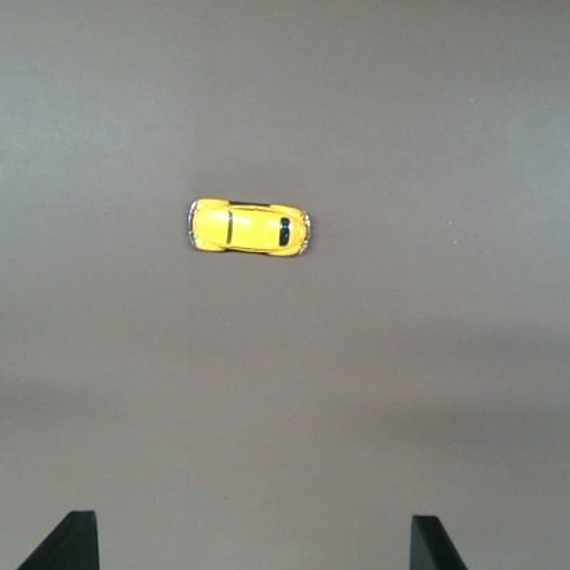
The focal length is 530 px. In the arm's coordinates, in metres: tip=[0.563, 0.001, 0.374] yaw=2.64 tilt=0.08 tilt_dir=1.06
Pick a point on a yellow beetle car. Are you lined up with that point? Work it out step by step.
Yellow beetle car: at (222, 223)
Spot straight below the gripper: (279, 320)
Gap right in the picture ≈ -0.049 m
Gap up in the picture ≈ 0.095 m
Picture right, in the arm's axes = (cos(yaw), sin(yaw)) = (cos(2.64), sin(2.64)) = (-0.877, 0.481)
Picture up, in the arm's axes = (-sin(yaw), cos(yaw)) = (-0.481, -0.877)
Move = gap right × picture right + gap up × picture up = -0.049 × (-0.877, 0.481) + 0.095 × (-0.481, -0.877) = (-0.003, -0.107) m
Target = tip + move = (0.563, 0.001) + (-0.003, -0.107) = (0.560, -0.106) m
Distance to move = √((-0.003)² + (-0.107)²) = 0.107 m
Lined up (within 0.02 m)? 0.107 ≥ 0.02, so no
